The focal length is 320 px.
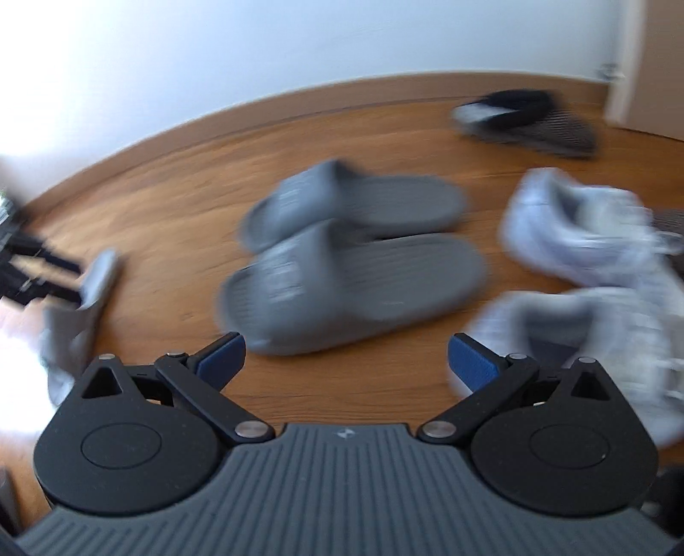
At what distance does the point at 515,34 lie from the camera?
0.382m

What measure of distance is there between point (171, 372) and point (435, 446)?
0.071m

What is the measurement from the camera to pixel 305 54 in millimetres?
451

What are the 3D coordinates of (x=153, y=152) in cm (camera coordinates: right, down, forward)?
(-42.1, -27.0, 56.1)

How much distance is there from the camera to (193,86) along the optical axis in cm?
47.2

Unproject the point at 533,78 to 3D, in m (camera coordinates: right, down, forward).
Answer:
(0.348, -0.371, 0.439)

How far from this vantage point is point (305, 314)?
0.257 meters

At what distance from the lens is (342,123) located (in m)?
0.493

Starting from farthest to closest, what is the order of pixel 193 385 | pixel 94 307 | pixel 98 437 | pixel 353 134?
pixel 353 134
pixel 94 307
pixel 193 385
pixel 98 437

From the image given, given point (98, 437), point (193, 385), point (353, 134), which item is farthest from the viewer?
point (353, 134)

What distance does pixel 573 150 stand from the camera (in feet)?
1.197

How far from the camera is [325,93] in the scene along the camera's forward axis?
500 mm

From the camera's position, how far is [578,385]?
7.0 cm

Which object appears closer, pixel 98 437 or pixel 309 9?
pixel 98 437

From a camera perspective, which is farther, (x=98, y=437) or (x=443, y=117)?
(x=443, y=117)

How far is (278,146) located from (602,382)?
0.516 m

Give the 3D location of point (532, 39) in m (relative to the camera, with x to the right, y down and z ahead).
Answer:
(0.330, -0.425, 0.380)

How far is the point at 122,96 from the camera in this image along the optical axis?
1.462 ft

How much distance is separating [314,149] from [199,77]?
28.3 centimetres

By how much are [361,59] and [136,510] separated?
595 millimetres

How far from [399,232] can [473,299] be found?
102mm

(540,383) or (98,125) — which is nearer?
(540,383)

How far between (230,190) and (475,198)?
0.333 metres
